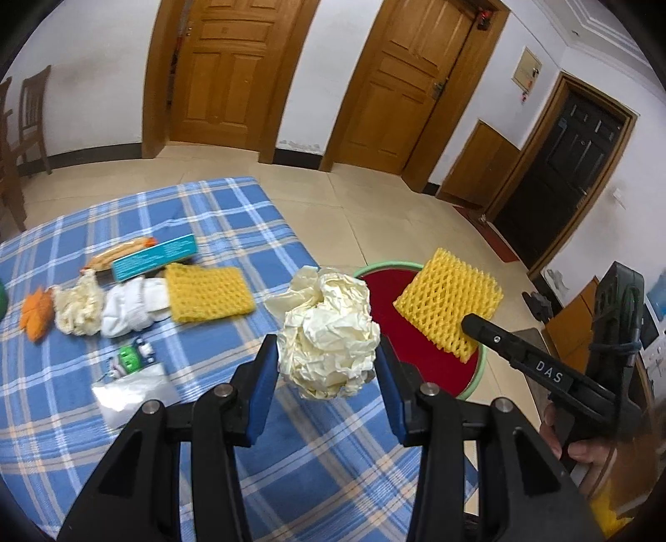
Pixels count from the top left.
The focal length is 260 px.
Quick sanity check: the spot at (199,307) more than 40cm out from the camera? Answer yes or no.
No.
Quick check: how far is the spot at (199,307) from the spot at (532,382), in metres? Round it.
Estimated: 1.60m.
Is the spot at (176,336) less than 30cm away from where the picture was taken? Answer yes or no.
Yes.
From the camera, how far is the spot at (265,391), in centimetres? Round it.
That's 9cm.
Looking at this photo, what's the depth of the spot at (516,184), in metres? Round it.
Maybe 2.07m.
